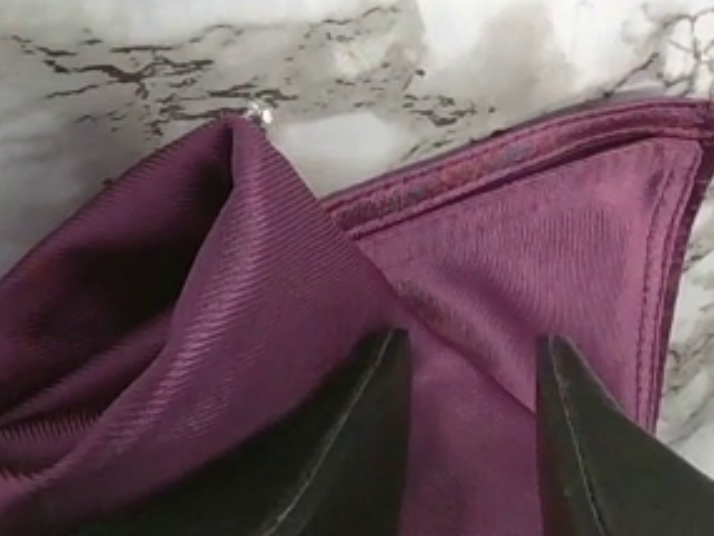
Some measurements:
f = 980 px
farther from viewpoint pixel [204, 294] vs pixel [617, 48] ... pixel [617, 48]
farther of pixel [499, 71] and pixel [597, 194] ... pixel [597, 194]
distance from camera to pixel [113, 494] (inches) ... 4.1
